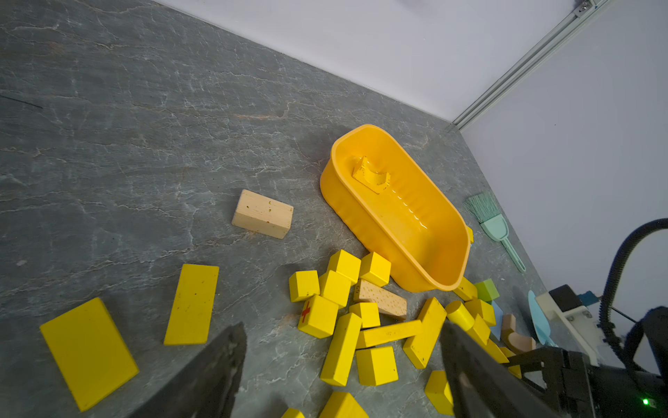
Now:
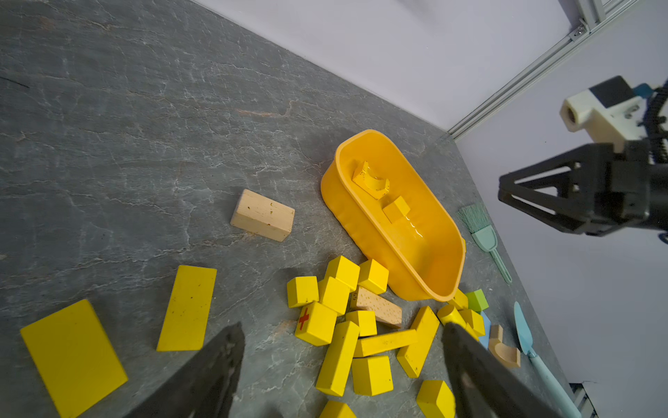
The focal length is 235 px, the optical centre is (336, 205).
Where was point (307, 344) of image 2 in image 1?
[310, 337]
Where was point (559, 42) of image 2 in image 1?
[563, 21]
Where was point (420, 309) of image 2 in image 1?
[427, 300]
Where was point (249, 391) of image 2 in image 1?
[254, 382]
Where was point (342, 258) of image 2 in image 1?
[343, 252]
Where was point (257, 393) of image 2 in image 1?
[263, 384]
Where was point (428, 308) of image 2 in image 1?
[434, 300]
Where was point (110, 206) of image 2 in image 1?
[118, 212]
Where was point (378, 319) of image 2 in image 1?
[381, 310]
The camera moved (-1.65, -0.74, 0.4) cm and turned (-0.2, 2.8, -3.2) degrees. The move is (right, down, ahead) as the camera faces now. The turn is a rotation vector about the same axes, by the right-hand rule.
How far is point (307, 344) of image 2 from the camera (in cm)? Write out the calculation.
In image 1: (310, 337)
Lens distortion: small, but non-square pixels can throw off triangulation
Depth ≈ 24.5 cm
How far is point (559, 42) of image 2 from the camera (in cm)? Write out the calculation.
In image 1: (563, 21)
Lens distortion: small, but non-square pixels can throw off triangulation
Depth ≈ 64.4 cm
